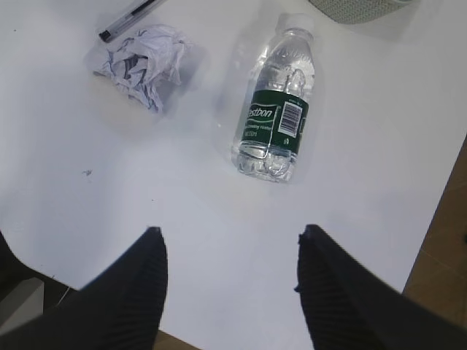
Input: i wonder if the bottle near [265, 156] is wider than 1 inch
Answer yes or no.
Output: yes
